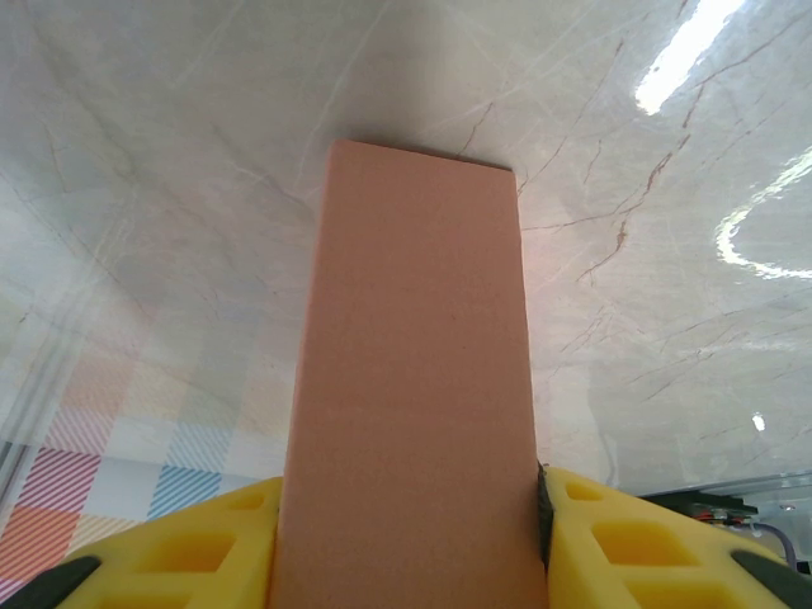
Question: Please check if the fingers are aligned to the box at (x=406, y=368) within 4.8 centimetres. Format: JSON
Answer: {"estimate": true}

